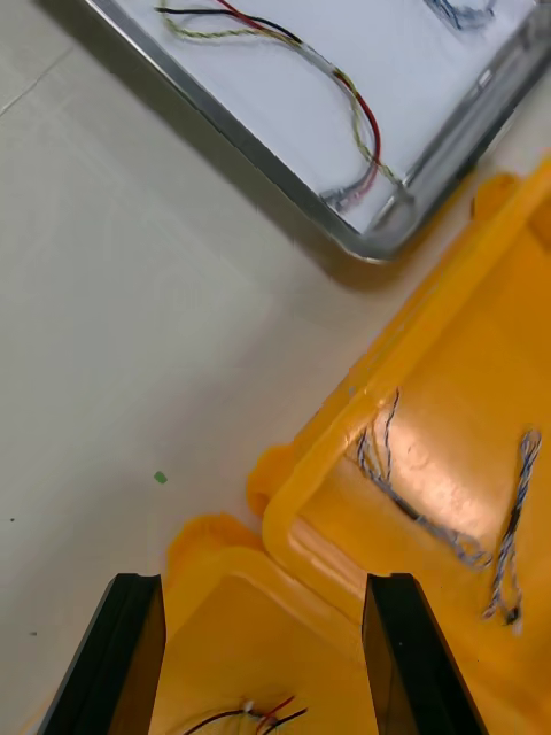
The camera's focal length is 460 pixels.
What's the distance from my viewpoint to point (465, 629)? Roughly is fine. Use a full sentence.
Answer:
The camera sees point (465, 629) at a depth of 33 centimeters.
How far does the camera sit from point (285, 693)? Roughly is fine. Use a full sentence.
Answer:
Point (285, 693) lies at roughly 29 centimeters from the camera.
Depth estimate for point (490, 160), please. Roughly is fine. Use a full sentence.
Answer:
In this image, the depth of point (490, 160) is roughly 32 centimeters.
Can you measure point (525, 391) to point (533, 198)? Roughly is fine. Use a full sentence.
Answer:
Measured in 3D, the distance from point (525, 391) to point (533, 198) is 15 centimeters.
